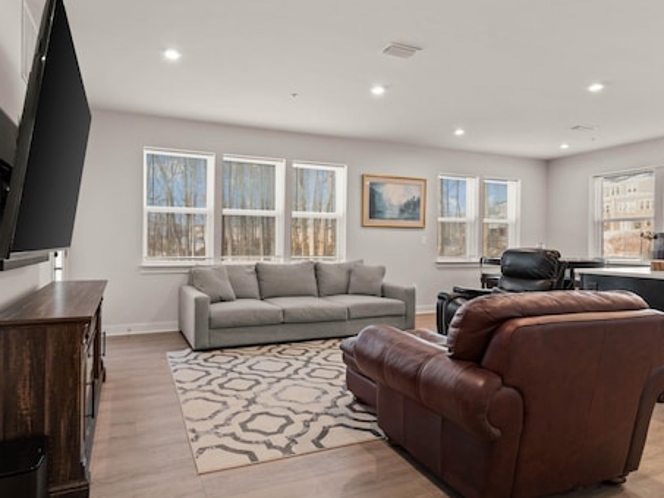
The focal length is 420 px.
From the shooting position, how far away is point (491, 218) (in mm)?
7333

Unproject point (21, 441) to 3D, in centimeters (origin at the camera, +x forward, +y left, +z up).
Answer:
(160, 126, -78)

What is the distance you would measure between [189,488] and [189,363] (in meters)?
1.85

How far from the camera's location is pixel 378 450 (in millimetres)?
2307

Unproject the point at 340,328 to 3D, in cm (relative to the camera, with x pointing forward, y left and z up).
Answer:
(473, -7, -88)

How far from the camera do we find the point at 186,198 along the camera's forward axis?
5.02 meters

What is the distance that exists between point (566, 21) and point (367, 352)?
2530 mm

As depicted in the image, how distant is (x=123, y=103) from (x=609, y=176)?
22.6 ft

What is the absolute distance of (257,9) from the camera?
2607 mm

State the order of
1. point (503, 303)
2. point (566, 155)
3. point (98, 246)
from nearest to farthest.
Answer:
point (503, 303)
point (98, 246)
point (566, 155)

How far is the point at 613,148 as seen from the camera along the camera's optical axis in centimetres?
678

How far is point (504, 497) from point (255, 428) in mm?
1339

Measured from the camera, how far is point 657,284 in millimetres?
3429

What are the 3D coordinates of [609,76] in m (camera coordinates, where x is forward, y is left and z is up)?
(3.96, -2.38, 1.50)

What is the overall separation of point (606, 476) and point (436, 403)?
90 centimetres

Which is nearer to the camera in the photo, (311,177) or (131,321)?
(131,321)

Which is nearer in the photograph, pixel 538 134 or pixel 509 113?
pixel 509 113

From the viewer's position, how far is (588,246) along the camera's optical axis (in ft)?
23.4

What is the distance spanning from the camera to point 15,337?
1.60m

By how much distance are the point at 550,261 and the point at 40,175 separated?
166 inches

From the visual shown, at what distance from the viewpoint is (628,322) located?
71.9 inches

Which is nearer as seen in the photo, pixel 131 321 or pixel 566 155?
pixel 131 321

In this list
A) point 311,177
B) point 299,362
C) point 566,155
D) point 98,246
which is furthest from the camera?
point 566,155
